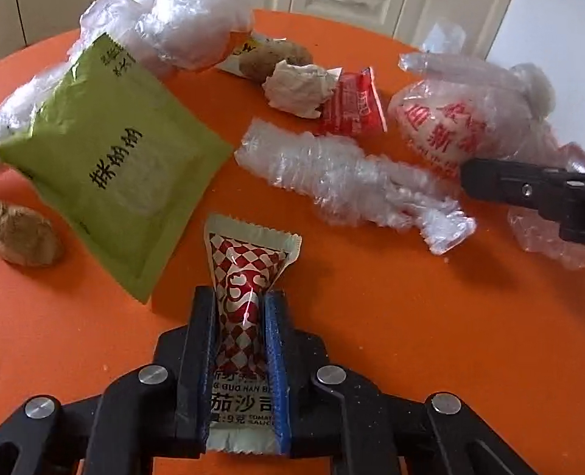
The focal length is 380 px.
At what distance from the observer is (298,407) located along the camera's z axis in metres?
0.079

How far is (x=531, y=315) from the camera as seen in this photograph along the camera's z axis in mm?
200

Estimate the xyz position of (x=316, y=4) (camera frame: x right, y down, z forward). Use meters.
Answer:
(0.115, -0.862, 1.262)

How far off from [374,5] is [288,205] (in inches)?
54.02

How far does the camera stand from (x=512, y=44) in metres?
1.145

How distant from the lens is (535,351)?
0.187m

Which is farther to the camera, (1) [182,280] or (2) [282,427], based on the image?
(1) [182,280]

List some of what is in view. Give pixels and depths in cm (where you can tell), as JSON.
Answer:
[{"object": "tissue wad", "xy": [297, 84]}, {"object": "green pouch", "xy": [114, 163]}, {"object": "red sachet", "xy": [354, 103], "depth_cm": 23.4}, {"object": "red-and-white checked ketchup sachet", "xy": [249, 268], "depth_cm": 12.8}]

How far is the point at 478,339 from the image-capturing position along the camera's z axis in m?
0.186

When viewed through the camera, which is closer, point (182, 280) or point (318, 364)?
point (318, 364)

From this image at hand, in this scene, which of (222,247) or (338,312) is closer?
(222,247)

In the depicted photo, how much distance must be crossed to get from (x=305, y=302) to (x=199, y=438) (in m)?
0.114

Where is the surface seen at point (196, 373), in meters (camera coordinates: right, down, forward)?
(-0.021, 0.031, 0.083)

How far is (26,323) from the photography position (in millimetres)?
147

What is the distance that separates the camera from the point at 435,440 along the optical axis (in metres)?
0.069

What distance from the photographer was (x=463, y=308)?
0.640 ft

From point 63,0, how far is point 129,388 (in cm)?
179.6

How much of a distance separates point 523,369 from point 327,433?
16.6cm
